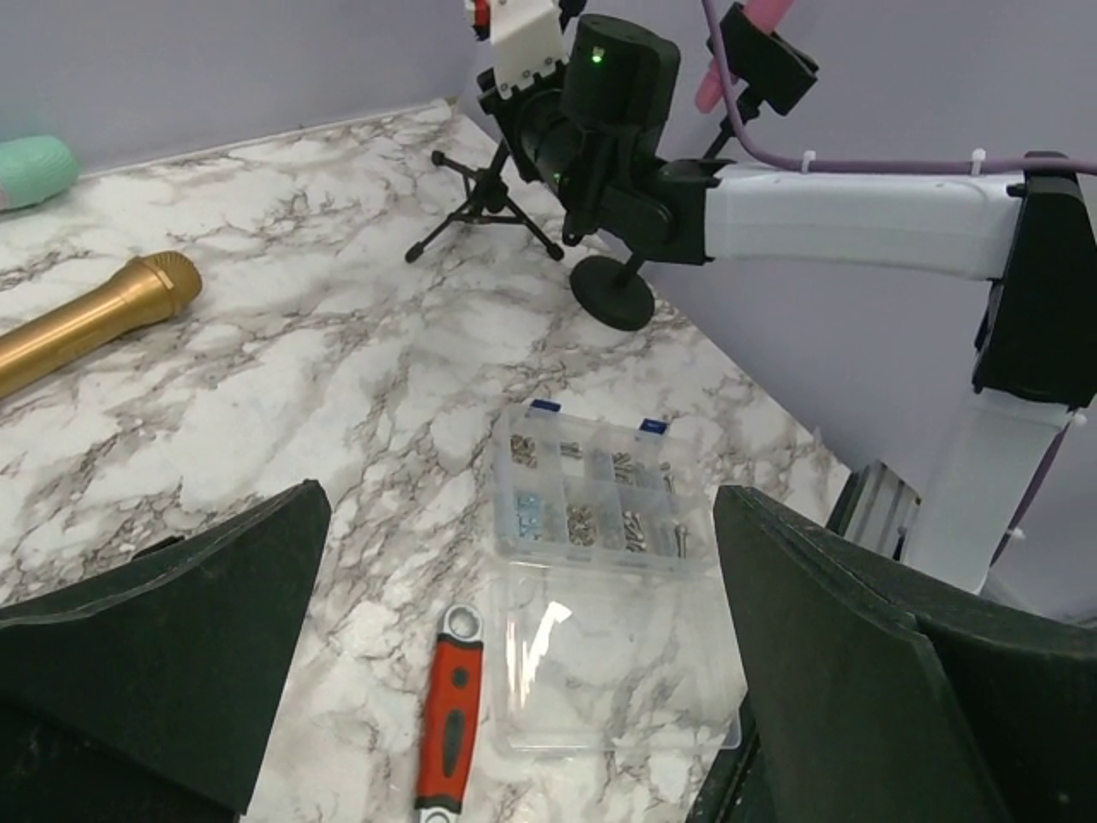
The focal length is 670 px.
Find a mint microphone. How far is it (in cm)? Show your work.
Pixel: (35, 168)
Edge pixels: (40, 136), (40, 203)
Span in pixels = 203 - 136 = 67 px
Actual span ≈ 5.0 cm
Distance from the camera = focal length · actual span / span in pixels = 670 · 5.0 / 67 = 50.0 cm
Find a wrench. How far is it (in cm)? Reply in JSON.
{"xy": [449, 729], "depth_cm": 43.0}
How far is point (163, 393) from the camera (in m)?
0.488
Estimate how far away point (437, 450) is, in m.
0.568
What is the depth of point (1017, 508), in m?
0.444
